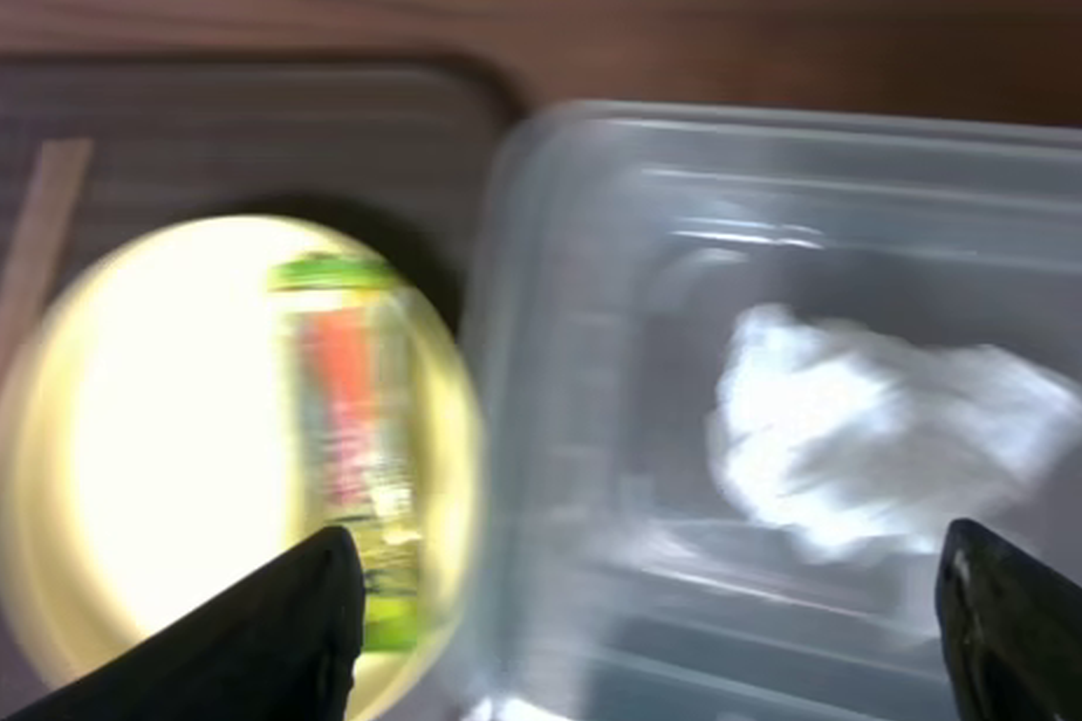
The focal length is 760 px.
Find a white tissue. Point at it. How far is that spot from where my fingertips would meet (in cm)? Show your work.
Where the fingertips would meet: at (633, 591), depth ~ 9.5 cm
White tissue: at (884, 436), depth ~ 22.1 cm
Ahead = object depth - fingertip depth = 22.1 - 9.5 = 12.6 cm
Right of the fingertips ~ 7.3 cm
Down from the fingertips ~ 0.1 cm
Total distance = sqrt(ahead**2 + right**2 + down**2) = sqrt(12.6**2 + 7.3**2 + 0.1**2) = 14.6 cm
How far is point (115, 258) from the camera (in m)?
0.299
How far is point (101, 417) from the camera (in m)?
0.292
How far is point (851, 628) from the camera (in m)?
0.236
